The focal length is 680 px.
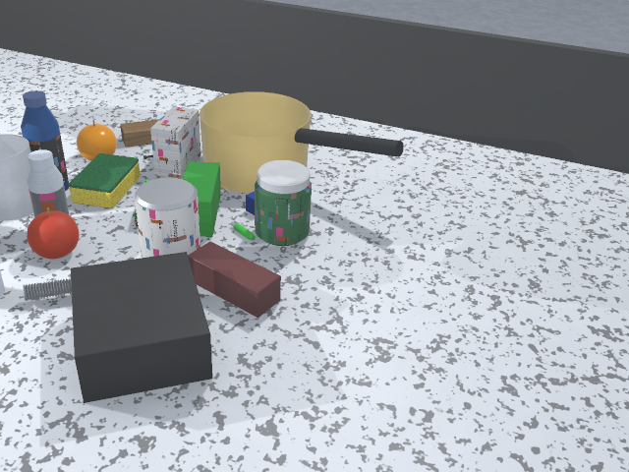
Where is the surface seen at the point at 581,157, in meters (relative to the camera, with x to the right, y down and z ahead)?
(0.459, -0.135, 1.190)

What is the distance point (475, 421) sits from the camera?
673mm

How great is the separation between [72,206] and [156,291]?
0.33 meters

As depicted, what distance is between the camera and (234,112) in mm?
1111

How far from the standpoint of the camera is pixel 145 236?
79.9 cm

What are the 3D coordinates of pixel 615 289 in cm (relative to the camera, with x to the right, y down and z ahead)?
(37.6, 6.7, 86.4)

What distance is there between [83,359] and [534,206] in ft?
2.27

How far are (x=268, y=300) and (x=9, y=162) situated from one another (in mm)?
404

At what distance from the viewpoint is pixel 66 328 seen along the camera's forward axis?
0.75m

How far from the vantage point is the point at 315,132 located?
976 millimetres

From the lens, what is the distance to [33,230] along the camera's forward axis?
826 millimetres

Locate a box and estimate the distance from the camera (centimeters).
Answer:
(175, 142), 101.1 centimeters

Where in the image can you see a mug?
[2, 176]

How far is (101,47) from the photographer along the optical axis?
145.7cm

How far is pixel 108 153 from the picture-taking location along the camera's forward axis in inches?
41.89

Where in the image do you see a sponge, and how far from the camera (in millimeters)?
(104,180), 968 millimeters

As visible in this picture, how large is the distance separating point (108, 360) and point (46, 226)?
0.26 metres

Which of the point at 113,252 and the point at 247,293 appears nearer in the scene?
the point at 247,293
